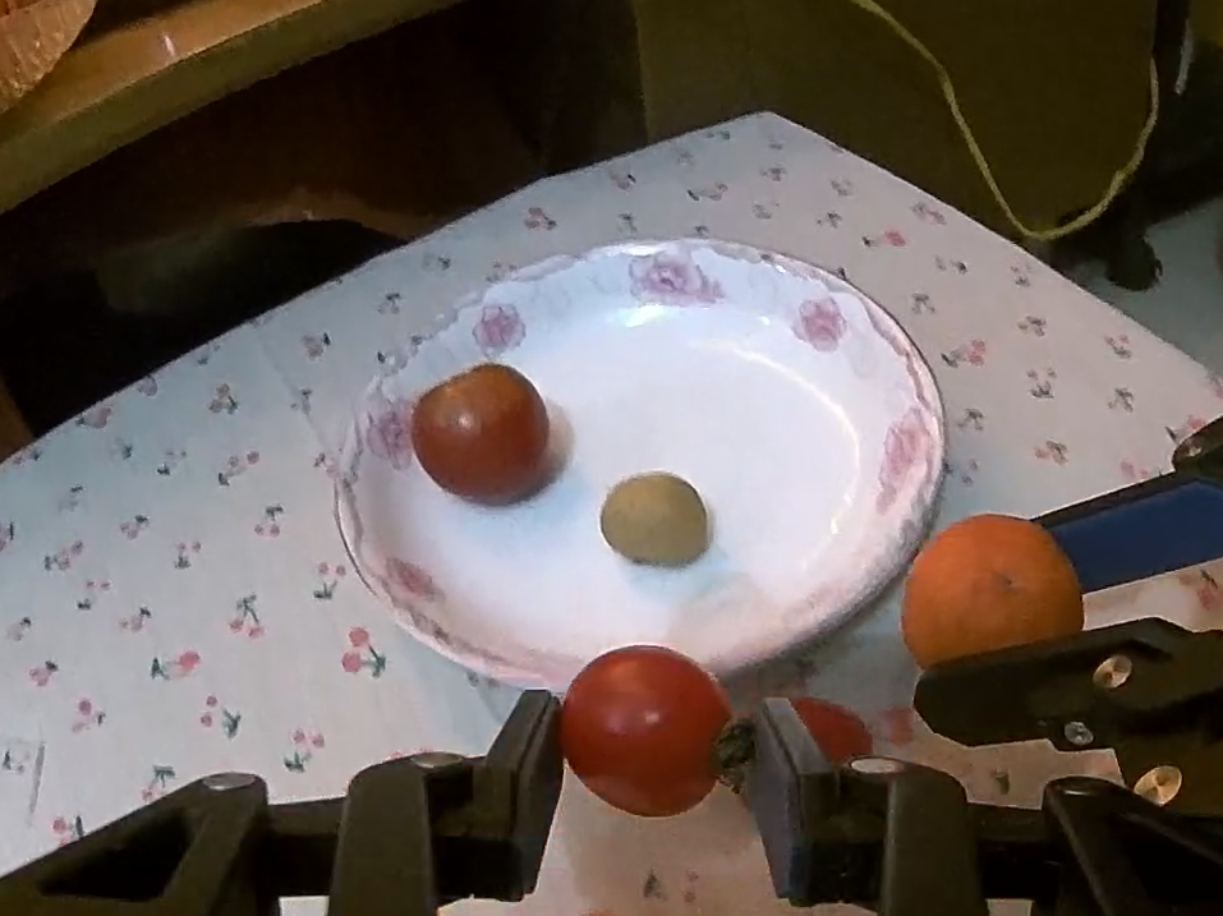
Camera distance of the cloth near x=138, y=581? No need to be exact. 12 in.
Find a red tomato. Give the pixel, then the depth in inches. x=479, y=431, 11 in
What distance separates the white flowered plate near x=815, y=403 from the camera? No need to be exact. 12 in.
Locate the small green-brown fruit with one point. x=652, y=520
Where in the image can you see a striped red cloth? Can't see any striped red cloth.
